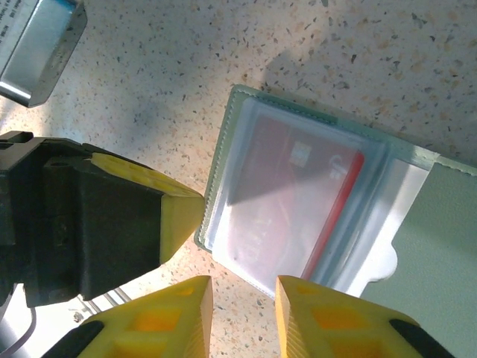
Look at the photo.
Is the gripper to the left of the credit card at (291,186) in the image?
Yep
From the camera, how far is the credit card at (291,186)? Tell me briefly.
The credit card at (291,186) is at a depth of 14.1cm.
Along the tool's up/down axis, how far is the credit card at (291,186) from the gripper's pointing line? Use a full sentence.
The up/down offset of the credit card at (291,186) from the tool axis, in the gripper's own frame, is 0.8cm up.
